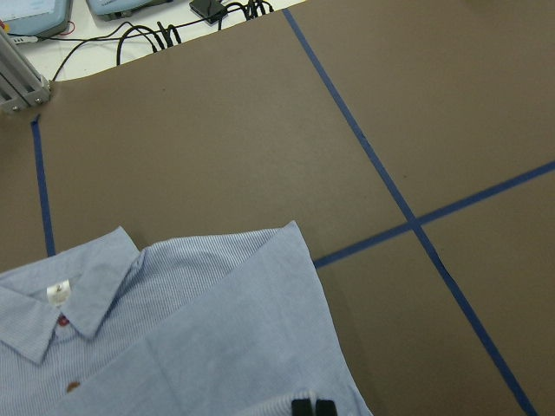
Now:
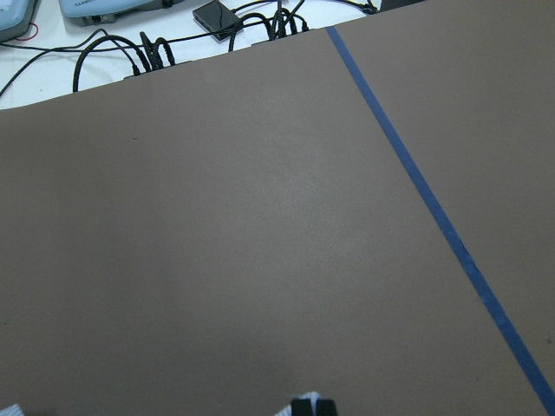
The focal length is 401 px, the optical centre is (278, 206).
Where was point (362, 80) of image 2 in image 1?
[306, 42]
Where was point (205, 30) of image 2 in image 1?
[200, 17]
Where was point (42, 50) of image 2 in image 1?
[81, 41]
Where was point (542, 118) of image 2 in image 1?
[418, 57]
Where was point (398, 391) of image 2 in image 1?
[322, 206]
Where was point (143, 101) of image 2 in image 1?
[166, 67]
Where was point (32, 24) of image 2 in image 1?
[69, 22]
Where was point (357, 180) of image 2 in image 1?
[302, 103]
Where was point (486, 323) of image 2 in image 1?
[372, 171]
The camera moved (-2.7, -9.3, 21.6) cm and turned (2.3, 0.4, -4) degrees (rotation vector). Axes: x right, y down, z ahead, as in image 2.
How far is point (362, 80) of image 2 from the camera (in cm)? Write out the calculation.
Match in image 1: (306, 42)
Lens distortion: small
Without the rotation = (306, 42) rotated by (-2.3, -0.4, 4) degrees = (313, 63)
Shift in x = 313 - 362 = -49 px
Pixels from centre = 313 - 278 = 35 px
Depth = (focal length · move right - pixels from centre · move ahead) / shift = (401 · (-2.7) - 35 · 21.6) / (-49) = (-1082.7 - 756) / (-49) = -1838.7 / (-49) = 37.5 cm
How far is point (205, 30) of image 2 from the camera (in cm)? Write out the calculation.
Match in image 1: (200, 17)
Lens distortion: small
Without the rotation = (200, 17) rotated by (-2.3, -0.4, 4) degrees = (211, 31)
Shift in x = 211 - 205 = 6 px, too small to triangulate
Depth by eye ≈ 58.9 cm
